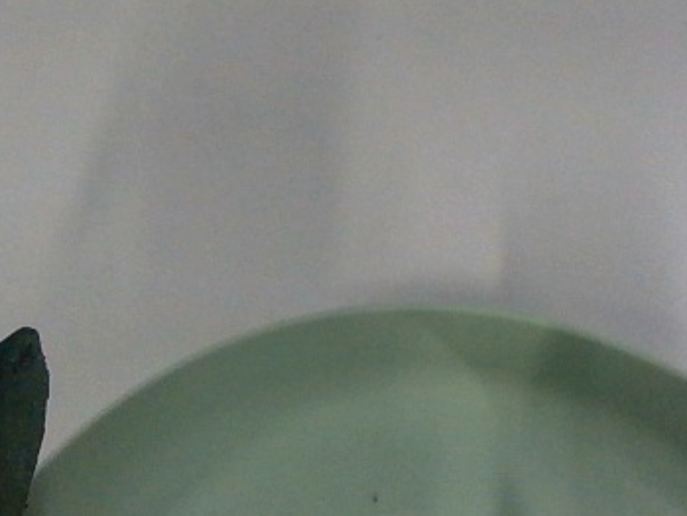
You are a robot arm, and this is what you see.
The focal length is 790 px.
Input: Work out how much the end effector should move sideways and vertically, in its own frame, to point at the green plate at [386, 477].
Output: right: 0.8 cm; down: 6.3 cm
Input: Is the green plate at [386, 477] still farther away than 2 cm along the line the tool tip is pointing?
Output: yes
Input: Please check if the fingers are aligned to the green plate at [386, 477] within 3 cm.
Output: no
